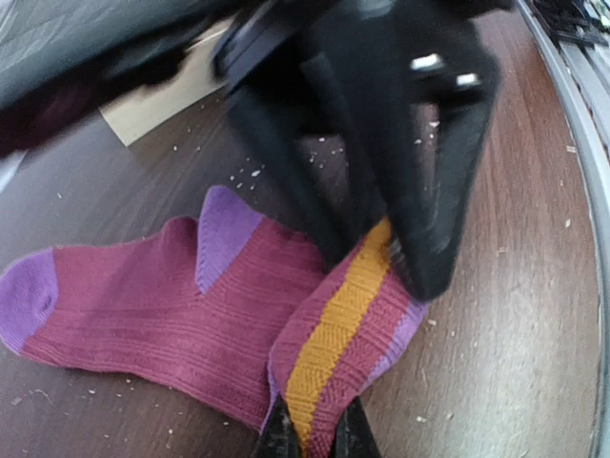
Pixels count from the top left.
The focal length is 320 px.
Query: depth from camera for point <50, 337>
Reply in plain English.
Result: Seen from the camera, point <50, 337> lies at a depth of 14.2 cm.
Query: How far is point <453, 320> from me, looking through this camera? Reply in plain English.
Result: In camera coordinates, point <453, 320> has a depth of 11.1 cm.
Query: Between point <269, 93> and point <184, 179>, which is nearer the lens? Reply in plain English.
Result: Measured from the camera, the closer of point <184, 179> and point <269, 93> is point <269, 93>.
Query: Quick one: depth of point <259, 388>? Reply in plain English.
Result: Along the camera's viewing axis, point <259, 388> is 11.0 cm out.
